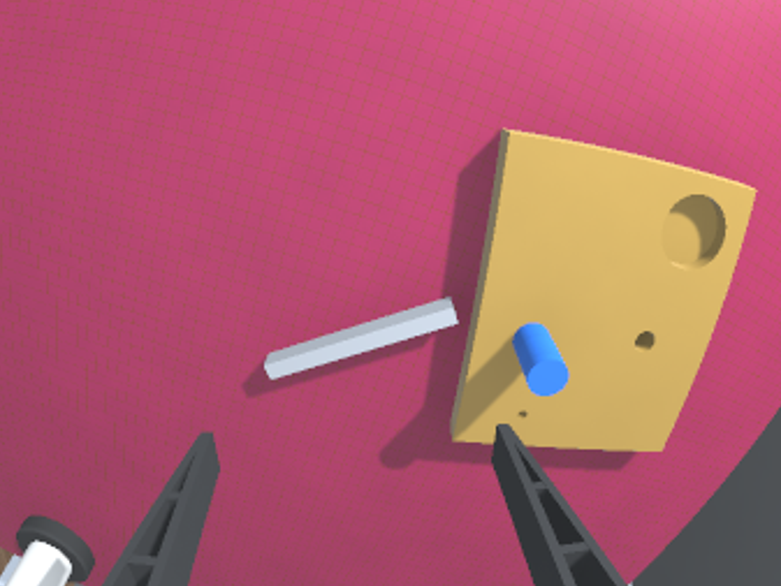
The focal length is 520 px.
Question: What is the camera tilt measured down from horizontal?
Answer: 67°

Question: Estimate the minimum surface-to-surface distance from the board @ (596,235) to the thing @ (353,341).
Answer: 1.0cm

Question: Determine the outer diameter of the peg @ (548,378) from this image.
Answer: 2.2cm

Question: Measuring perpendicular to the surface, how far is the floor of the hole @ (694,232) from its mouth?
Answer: 1.0cm

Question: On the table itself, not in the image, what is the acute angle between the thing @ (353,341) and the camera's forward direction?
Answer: 68°

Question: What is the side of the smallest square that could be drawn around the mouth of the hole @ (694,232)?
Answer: 4.5cm

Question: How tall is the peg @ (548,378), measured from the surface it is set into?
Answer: 4.1cm

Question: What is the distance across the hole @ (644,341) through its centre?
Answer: 1.4cm

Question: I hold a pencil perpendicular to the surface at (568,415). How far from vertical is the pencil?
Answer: 0°

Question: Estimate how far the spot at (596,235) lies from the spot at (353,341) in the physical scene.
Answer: 14.9cm

